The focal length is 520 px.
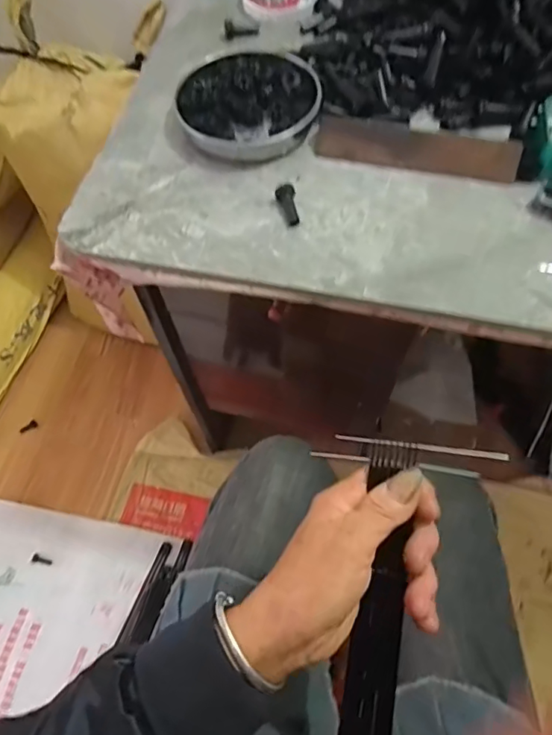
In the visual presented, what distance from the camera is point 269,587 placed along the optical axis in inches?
11.27

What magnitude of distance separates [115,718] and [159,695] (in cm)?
2.2

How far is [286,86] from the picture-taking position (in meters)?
0.513

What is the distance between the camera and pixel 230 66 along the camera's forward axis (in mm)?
526

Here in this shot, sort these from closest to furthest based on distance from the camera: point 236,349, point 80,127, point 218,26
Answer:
point 218,26, point 80,127, point 236,349

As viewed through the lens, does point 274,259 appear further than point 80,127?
No

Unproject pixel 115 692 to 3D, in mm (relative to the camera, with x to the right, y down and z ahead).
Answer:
(-81, 164, 263)

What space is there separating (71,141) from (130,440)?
650mm

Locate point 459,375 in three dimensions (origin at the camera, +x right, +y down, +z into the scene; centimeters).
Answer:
(38.6, 1.7, 109.7)

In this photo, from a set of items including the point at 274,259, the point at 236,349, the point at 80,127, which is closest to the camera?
the point at 274,259

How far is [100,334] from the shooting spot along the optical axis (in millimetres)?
1328

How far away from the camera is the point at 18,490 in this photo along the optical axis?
1.168 m

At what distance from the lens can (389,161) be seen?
481 mm

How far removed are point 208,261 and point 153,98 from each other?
0.220 meters

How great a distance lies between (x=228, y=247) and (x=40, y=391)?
994 mm

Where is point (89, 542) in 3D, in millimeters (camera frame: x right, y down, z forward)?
(-393, 368, 1095)

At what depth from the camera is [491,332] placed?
1.408 ft

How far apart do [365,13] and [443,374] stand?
0.699 metres

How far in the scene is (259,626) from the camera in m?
0.276

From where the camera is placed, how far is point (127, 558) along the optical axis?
106.5 cm

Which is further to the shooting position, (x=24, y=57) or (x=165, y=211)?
(x=24, y=57)

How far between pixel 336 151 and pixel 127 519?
904 mm

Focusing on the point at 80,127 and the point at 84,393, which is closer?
the point at 80,127
